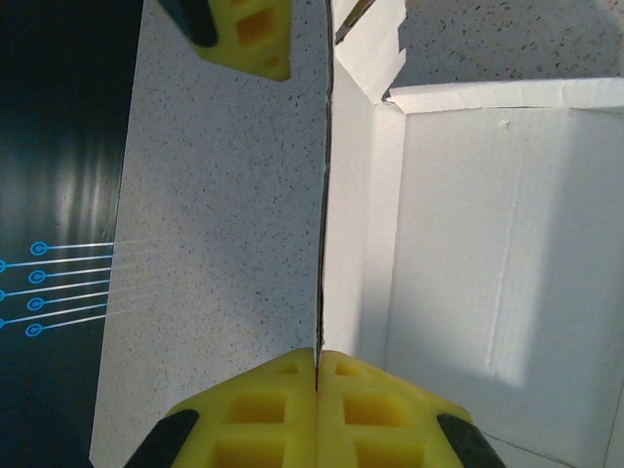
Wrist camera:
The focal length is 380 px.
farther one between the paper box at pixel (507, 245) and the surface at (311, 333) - the surface at (311, 333)
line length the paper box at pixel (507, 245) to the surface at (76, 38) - 457 mm
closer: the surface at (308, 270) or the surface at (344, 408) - the surface at (344, 408)
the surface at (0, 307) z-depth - 433 mm
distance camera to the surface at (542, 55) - 201 mm
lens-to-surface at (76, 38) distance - 397 mm
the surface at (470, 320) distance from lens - 228 mm
